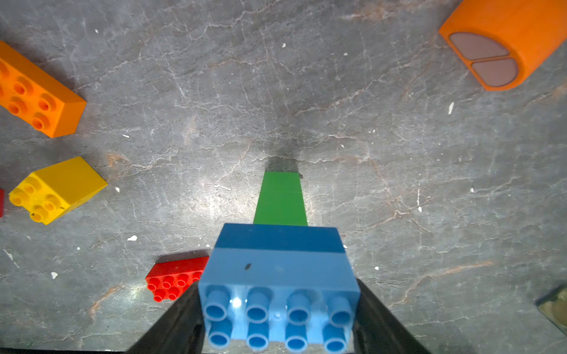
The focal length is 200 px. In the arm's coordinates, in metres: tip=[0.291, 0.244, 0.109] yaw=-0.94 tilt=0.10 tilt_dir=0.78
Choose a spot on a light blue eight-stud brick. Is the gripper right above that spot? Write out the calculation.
Light blue eight-stud brick: at (275, 310)
Going straight down, the gripper lands at: (279, 289)
Error right in the picture ≈ -0.001 m
Error up in the picture ≈ 0.006 m (measured in the arm's xy plane; from this camera angle, the point appears below the landing spot)
Picture right, in the arm's axes = (cos(yaw), sin(yaw)) = (cos(-0.94), sin(-0.94)) = (0.590, -0.808)
Picture up, in the arm's axes = (-sin(yaw), cos(yaw)) = (0.808, 0.590)
Move = error right × picture right + error up × picture up = -0.001 × (0.590, -0.808) + 0.006 × (0.808, 0.590) = (0.004, 0.004) m
Target = tip + move = (0.291, 0.244) + (0.004, 0.004) = (0.295, 0.248) m
Length of the move = √(0.004² + 0.004²) = 0.006 m
Lined up (within 0.02 m)? 0.006 < 0.02, so yes
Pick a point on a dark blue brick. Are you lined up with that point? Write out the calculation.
Dark blue brick: at (279, 237)
Going straight down, the gripper lands at: (279, 289)
Error right in the picture ≈ 0.000 m
Error up in the picture ≈ 0.019 m
Picture right, in the arm's axes = (cos(yaw), sin(yaw)) = (cos(-0.94), sin(-0.94)) = (0.590, -0.808)
Picture up, in the arm's axes = (-sin(yaw), cos(yaw)) = (0.808, 0.590)
Move = error right × picture right + error up × picture up = 0.000 × (0.590, -0.808) + 0.019 × (0.808, 0.590) = (0.015, 0.011) m
Target = tip + move = (0.291, 0.244) + (0.015, 0.011) = (0.306, 0.255) m
Length of the move = √(0.015² + 0.011²) = 0.019 m
Lined up (within 0.02 m)? 0.019 < 0.02, so yes
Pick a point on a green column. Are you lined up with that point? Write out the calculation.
Green column: at (281, 199)
Going straight down, the gripper lands at: (279, 289)
Error right in the picture ≈ 0.001 m
Error up in the picture ≈ 0.017 m
Picture right, in the arm's axes = (cos(yaw), sin(yaw)) = (cos(-0.94), sin(-0.94)) = (0.590, -0.808)
Picture up, in the arm's axes = (-sin(yaw), cos(yaw)) = (0.808, 0.590)
Move = error right × picture right + error up × picture up = 0.001 × (0.590, -0.808) + 0.017 × (0.808, 0.590) = (0.014, 0.009) m
Target = tip + move = (0.291, 0.244) + (0.014, 0.009) = (0.305, 0.253) m
Length of the move = √(0.014² + 0.009²) = 0.017 m
Lined up (within 0.02 m)? 0.017 < 0.02, so yes
